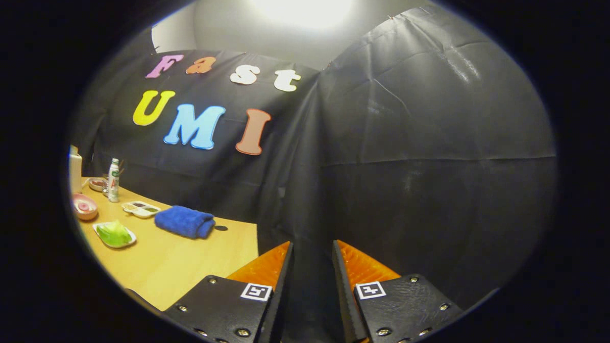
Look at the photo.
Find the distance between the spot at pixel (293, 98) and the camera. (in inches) 25.7 in.
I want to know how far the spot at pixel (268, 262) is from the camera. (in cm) I'd say 9.6 cm.
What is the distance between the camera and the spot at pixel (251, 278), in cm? I'd say 7.4 cm.
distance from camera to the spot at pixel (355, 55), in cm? Close to 47.1 cm.
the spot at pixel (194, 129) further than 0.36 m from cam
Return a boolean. True
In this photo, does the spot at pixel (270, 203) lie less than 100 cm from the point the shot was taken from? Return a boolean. True
